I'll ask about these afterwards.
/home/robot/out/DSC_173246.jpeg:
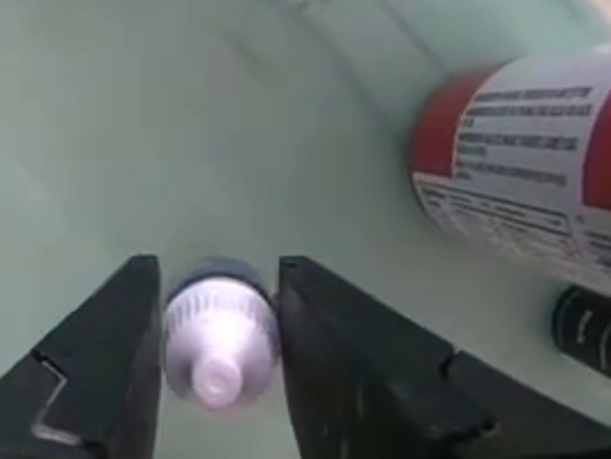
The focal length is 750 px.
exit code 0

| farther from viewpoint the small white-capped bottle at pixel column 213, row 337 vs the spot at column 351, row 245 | The spot at column 351, row 245. |
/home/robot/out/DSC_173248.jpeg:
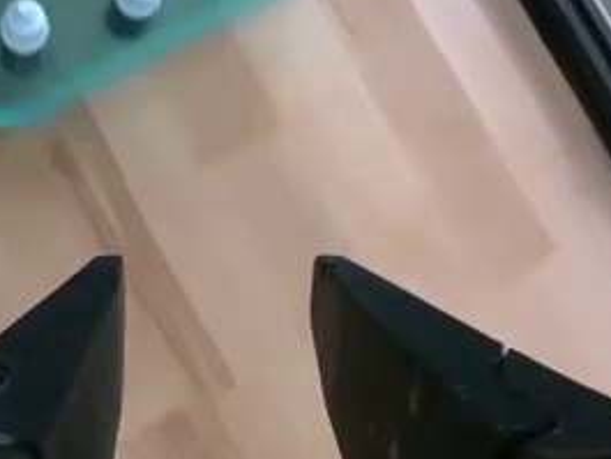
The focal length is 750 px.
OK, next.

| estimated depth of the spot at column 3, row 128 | 0.285 m. |
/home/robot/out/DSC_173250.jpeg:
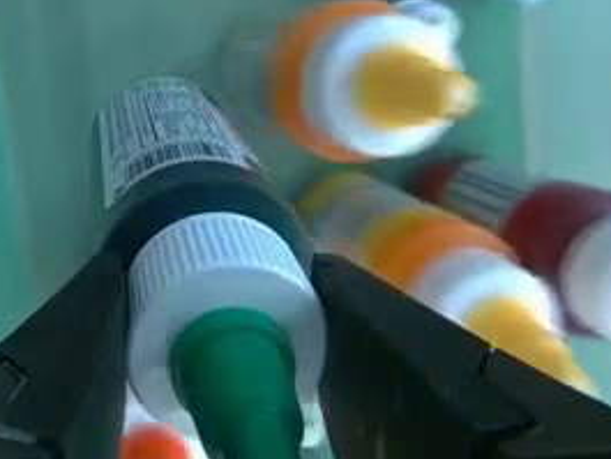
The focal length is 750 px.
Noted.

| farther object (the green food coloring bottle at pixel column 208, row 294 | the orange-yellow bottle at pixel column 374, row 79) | The orange-yellow bottle. |
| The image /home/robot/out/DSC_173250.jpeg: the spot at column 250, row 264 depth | 0.096 m. |
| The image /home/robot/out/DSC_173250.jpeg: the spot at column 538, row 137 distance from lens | 0.264 m. |
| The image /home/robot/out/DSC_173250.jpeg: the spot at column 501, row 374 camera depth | 0.078 m. |
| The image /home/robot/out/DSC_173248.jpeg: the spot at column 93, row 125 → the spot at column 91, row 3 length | 0.054 m. |
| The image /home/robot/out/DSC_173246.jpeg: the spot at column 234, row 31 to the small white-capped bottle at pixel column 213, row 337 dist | 0.066 m. |
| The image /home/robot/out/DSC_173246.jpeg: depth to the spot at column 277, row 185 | 0.144 m. |
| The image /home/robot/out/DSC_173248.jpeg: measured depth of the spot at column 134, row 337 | 0.296 m. |
